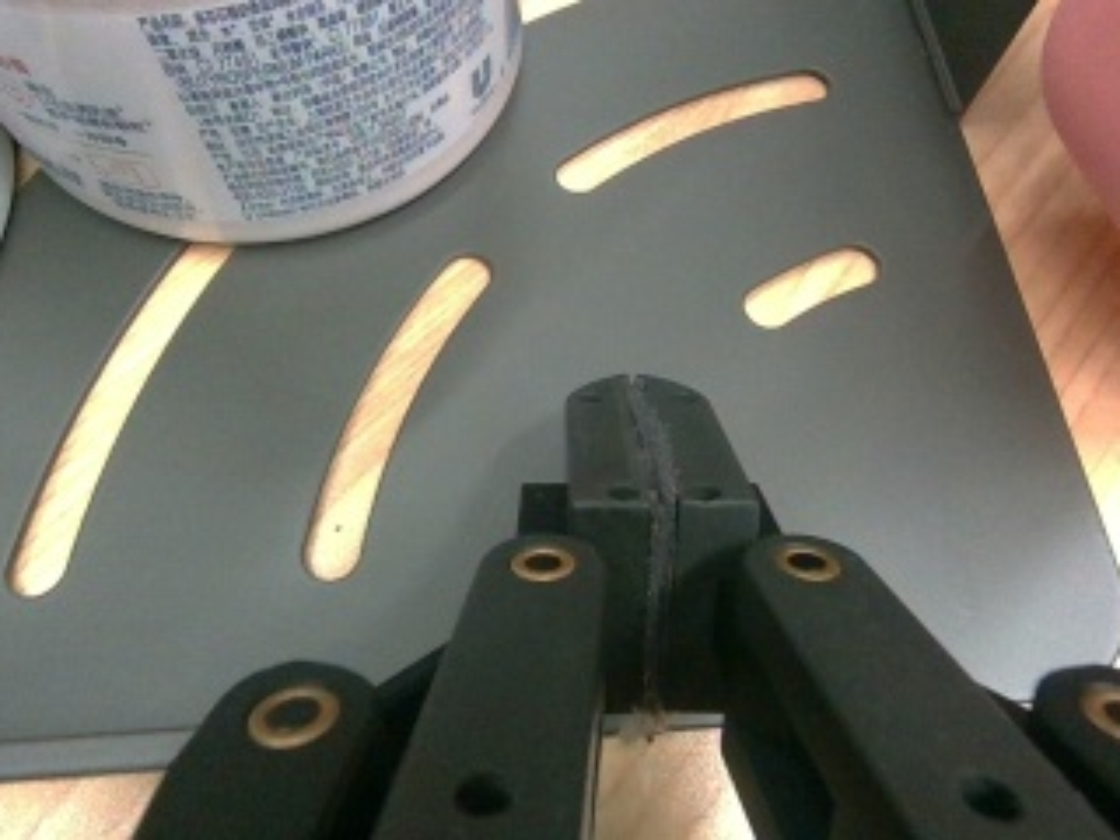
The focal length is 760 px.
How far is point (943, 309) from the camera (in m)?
0.124
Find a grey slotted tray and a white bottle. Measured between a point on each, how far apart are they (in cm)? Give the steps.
Grey slotted tray: pixel (887, 407), depth ≈ 11.7 cm
White bottle: pixel (236, 120), depth ≈ 10.0 cm
Gap across the image ≈ 10.1 cm
Depth gap = 11.7 - 10.0 = 1.7 cm
Distance = sqrt(gap across the image^2 + depth gap^2) = sqrt(10.1^2 + 1.7^2) = 10.2 cm
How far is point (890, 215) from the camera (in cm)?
13.1
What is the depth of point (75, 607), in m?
0.102
